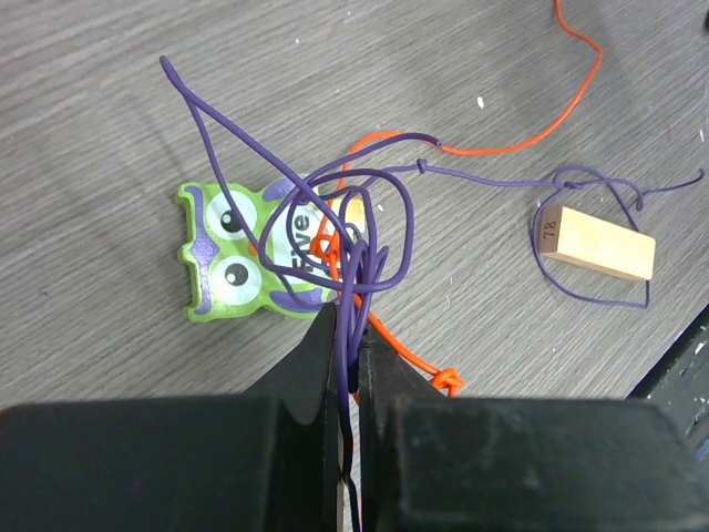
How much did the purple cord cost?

I can't tell from the photo.

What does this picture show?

A dark gripper holds a tangle of purple cord above a grey wood-grain surface, with an orange cord, a green owl-like piece and a wooden block nearby.

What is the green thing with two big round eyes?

It is a flat, owl-like toy piece with purple markings.

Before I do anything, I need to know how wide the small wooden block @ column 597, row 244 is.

2.8 cm.

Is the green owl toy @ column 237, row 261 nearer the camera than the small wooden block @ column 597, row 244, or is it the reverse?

The green owl toy.

